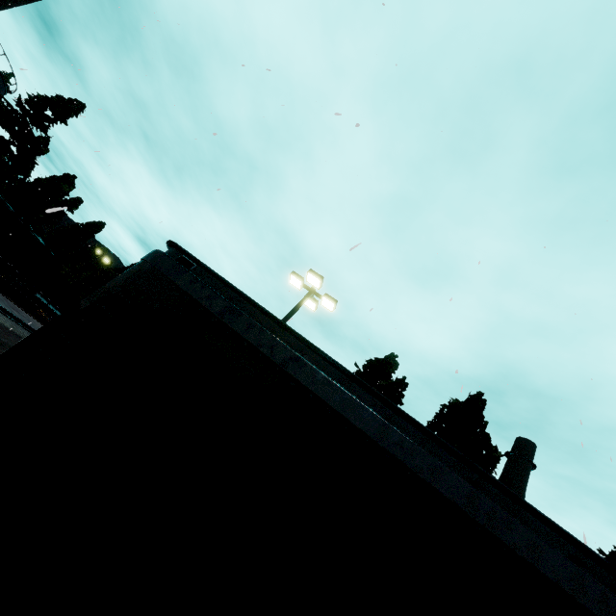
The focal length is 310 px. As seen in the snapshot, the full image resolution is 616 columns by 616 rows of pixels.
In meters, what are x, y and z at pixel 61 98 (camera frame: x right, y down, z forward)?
(-24.89, -21.10, 31.05)

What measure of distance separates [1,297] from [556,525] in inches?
1322

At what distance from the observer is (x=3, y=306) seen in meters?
21.3

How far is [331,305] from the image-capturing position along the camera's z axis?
13.2 meters

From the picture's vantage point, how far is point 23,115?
31.0 metres

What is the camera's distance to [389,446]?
1396 millimetres

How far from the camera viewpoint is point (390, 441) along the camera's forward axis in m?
1.41

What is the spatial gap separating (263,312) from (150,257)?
0.77 m

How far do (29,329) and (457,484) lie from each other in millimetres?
30756

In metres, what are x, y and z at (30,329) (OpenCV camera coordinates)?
(-20.96, 1.63, 23.25)

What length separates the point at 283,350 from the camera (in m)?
1.59

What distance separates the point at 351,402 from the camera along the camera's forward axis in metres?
1.48

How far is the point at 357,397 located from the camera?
155 cm

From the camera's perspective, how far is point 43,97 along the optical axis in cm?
3045

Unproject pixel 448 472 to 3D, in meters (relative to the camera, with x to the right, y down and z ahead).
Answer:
(0.62, 0.72, 1.36)
